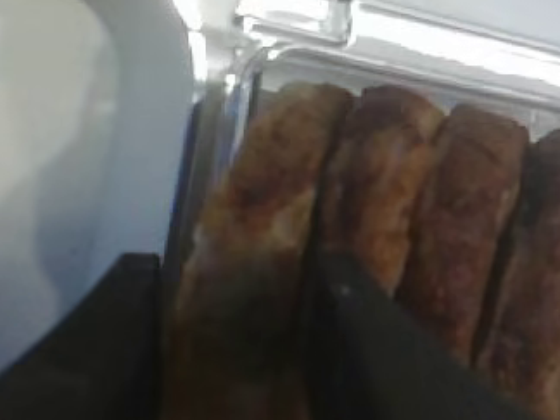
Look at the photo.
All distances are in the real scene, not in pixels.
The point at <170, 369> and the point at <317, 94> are 5.3 cm apart.
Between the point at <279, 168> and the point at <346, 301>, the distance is 3.7 cm.
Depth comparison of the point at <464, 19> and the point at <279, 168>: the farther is the point at <464, 19>.
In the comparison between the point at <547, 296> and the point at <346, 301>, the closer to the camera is the point at <346, 301>.
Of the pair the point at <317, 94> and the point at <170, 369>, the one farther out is the point at <317, 94>.
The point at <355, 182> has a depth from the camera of 13.7 cm.
